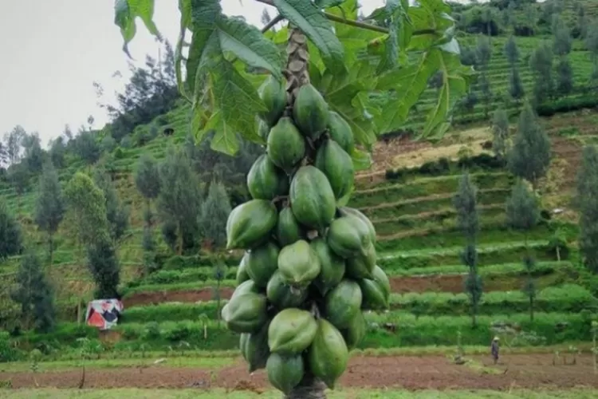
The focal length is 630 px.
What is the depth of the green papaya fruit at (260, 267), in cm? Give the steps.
Edges: (265, 243), (264, 287)
Actual size ≈ 12.5 cm
Apparent size = √((265 - 264)² + (287 - 243)²) = 44 px
Depth = focal length · actual size / apparent size = 630 · 12.5 / 44 = 179.0 cm
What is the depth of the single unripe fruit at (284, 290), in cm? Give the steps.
Edges: (267, 282), (303, 302)
Actual size ≈ 11.2 cm
Apparent size = √((303 - 267)² + (302 - 282)²) = 41 px
Depth = focal length · actual size / apparent size = 630 · 11.2 / 41 = 172.1 cm
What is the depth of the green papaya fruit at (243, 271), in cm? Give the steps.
Edges: (246, 253), (237, 284)
Actual size ≈ 10.2 cm
Apparent size = √((246 - 237)² + (284 - 253)²) = 32 px
Depth = focal length · actual size / apparent size = 630 · 10.2 / 32 = 200.8 cm
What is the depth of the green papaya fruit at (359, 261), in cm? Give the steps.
Edges: (370, 243), (370, 278)
Actual size ≈ 10.2 cm
Apparent size = 278 - 243 = 35 px
Depth = focal length · actual size / apparent size = 630 · 10.2 / 35 = 183.6 cm
